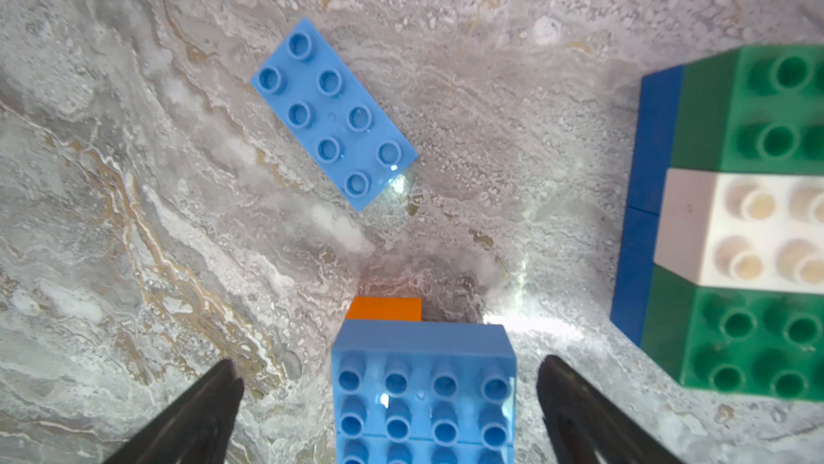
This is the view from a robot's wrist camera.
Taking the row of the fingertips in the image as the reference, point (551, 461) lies below it.
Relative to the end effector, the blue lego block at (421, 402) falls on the right.
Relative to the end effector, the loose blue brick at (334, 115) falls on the left.
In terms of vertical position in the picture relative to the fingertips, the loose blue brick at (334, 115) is further up.
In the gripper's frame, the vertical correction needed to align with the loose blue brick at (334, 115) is 61 millimetres up.
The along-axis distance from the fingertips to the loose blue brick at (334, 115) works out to 54 millimetres.
